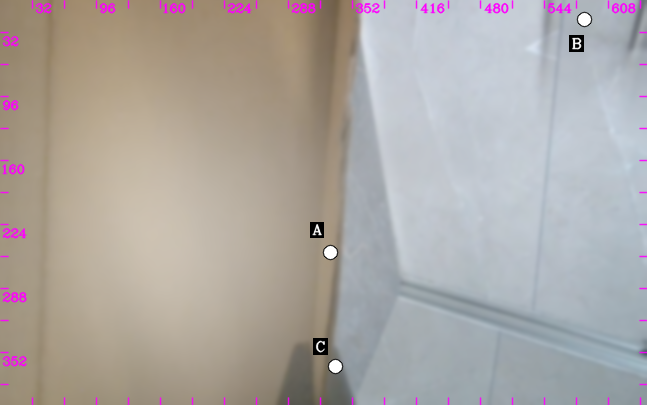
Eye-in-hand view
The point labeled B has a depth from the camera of 33.7 cm.
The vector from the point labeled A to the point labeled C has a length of 2.6 cm.
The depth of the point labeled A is 8.6 cm.
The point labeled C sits 8.5 cm from the camera.
